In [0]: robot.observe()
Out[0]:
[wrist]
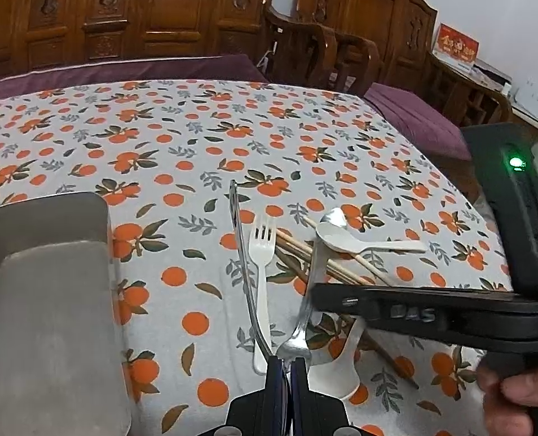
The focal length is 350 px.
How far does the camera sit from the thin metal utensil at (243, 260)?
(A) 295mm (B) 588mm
A
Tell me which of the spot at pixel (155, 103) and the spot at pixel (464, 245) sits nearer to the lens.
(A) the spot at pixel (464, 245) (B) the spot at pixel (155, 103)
A
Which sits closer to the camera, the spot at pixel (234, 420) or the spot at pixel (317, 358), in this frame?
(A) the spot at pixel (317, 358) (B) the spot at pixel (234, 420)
B
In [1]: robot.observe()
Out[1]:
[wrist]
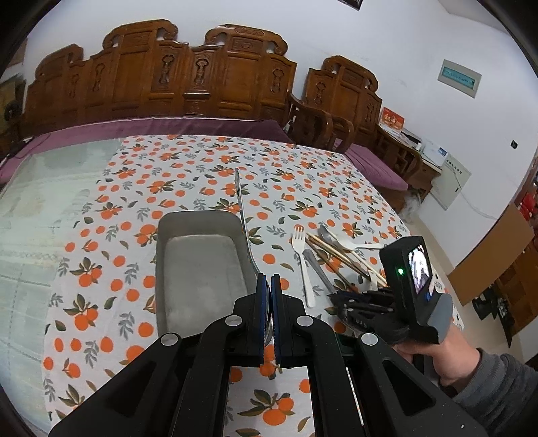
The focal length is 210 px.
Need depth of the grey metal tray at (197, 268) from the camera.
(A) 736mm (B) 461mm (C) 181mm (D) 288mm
D
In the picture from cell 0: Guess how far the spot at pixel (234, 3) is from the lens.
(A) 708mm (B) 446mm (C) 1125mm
C
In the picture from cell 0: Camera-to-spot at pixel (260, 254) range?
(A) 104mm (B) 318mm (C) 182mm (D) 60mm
B
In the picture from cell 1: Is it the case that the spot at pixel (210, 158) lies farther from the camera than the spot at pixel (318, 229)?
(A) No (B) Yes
B
